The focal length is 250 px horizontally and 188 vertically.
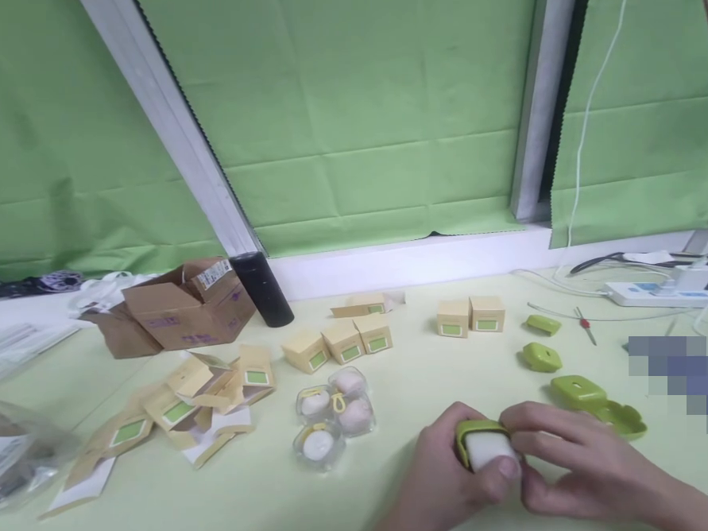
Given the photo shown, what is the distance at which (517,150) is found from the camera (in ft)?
1.944

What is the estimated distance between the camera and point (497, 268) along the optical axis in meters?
0.653

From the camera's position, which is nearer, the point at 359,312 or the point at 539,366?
the point at 539,366

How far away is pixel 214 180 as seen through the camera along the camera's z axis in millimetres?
589

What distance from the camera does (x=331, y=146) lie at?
56.8cm

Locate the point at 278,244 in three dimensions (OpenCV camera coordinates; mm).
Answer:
(-204, -74, 702)

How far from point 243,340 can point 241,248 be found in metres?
0.308

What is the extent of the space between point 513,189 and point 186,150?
0.765 metres

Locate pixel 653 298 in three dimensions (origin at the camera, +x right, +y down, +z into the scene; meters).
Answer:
(0.555, 0.083, 0.444)

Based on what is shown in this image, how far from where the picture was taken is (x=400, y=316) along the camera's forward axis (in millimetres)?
545

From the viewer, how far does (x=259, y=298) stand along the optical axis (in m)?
0.534

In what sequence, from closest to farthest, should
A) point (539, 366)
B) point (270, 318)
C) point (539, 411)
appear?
point (539, 411), point (539, 366), point (270, 318)

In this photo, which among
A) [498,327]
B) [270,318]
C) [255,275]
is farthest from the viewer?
[270,318]

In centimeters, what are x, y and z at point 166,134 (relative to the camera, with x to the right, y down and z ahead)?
(-37.6, -34.9, 53.5)

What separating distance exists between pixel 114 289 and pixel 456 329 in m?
0.707

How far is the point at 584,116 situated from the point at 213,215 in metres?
0.823

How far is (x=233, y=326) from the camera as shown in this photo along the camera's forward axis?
1.846 ft

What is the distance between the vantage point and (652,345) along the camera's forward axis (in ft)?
1.141

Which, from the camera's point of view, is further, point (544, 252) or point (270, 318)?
point (544, 252)

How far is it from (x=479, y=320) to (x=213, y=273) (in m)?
0.534

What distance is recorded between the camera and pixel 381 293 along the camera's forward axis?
1.896 ft

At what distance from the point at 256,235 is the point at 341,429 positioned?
0.590m

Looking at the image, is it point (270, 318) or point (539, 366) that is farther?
point (270, 318)
